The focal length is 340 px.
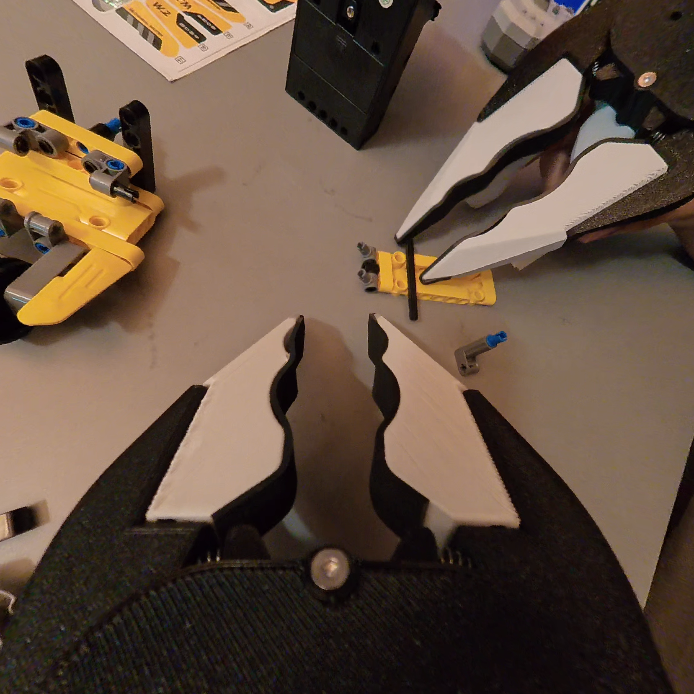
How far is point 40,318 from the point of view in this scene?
0.104m

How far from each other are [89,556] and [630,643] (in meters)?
0.084

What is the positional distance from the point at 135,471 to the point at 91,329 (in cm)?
9.3

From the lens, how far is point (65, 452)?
11.8 cm

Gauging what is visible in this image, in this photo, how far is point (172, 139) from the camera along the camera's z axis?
0.173m

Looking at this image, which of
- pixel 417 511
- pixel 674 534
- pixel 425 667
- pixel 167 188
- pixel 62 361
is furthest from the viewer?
pixel 674 534

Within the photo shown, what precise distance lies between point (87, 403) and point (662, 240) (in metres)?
0.408

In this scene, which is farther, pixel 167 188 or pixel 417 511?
pixel 167 188

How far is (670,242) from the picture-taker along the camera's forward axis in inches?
11.46

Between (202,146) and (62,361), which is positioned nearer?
(62,361)

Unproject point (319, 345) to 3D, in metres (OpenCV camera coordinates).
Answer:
(-0.014, 0.000, 0.163)

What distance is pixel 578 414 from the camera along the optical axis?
0.202 m

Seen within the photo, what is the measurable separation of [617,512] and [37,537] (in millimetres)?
265

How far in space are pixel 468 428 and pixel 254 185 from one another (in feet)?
0.537

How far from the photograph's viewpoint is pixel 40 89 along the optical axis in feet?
0.407

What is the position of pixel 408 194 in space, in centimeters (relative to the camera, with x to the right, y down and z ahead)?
(3.7, -9.4, 21.4)

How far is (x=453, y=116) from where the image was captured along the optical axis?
25.3 centimetres

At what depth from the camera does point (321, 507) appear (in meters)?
0.140

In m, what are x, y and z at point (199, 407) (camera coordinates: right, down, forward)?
(-0.039, 0.016, 0.086)

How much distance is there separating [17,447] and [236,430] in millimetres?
97

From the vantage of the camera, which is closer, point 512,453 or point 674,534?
point 512,453

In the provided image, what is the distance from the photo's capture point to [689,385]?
0.791ft

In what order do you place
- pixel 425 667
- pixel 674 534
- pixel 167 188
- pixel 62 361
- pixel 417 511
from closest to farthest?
pixel 425 667
pixel 417 511
pixel 62 361
pixel 167 188
pixel 674 534
